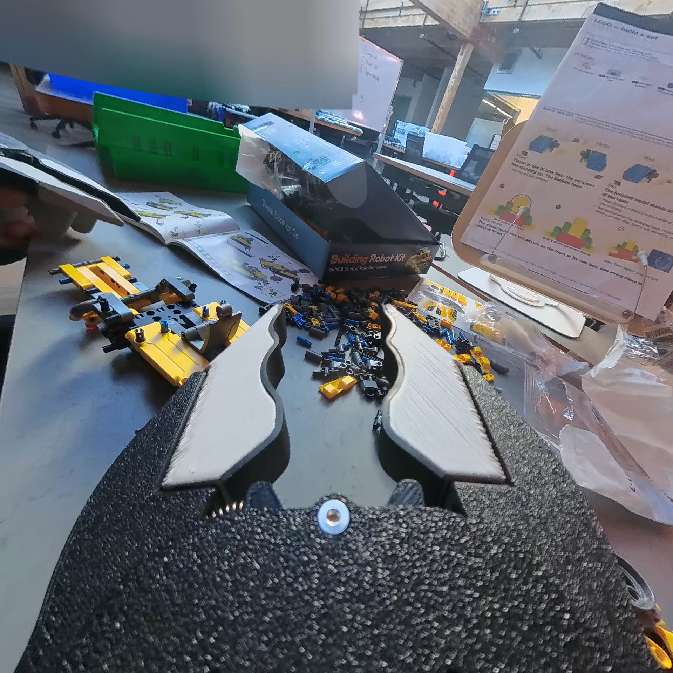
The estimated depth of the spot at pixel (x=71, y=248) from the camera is 30.9 cm.
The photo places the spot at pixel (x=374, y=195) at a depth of 35.7 cm.
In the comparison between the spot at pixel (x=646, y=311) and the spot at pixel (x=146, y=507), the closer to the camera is the spot at pixel (x=146, y=507).
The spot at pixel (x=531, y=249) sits 43.3 cm from the camera.
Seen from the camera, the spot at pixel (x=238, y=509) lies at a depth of 6.6 cm.
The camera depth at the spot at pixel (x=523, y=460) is 6.6 cm.
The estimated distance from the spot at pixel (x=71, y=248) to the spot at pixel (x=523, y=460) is 43.1 cm.
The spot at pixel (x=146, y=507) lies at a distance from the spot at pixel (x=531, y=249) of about 53.3 cm.
